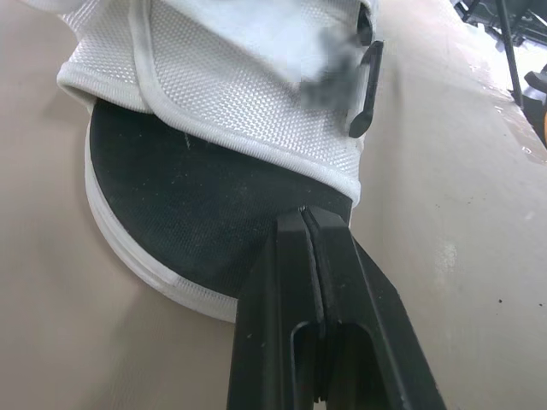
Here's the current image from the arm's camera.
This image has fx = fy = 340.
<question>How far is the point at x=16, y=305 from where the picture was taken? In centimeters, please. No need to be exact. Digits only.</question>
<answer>9</answer>
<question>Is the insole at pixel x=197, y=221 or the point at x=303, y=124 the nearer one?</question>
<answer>insole at pixel x=197, y=221</answer>
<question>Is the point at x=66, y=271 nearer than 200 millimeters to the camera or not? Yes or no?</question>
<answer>yes</answer>
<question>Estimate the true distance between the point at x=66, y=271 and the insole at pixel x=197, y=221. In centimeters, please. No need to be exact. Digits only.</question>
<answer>4</answer>
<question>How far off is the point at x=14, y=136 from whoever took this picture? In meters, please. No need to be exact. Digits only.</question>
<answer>0.12</answer>
